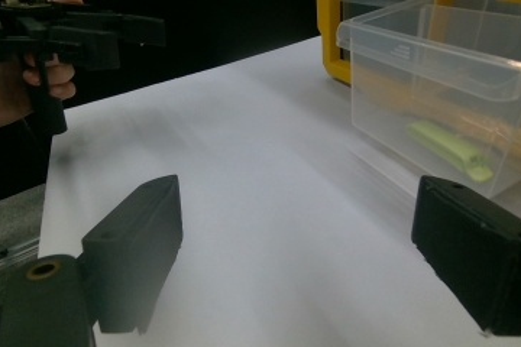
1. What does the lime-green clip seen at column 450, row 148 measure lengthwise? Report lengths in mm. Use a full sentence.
The longest side of the lime-green clip seen at column 450, row 148 is approximately 48 millimeters.
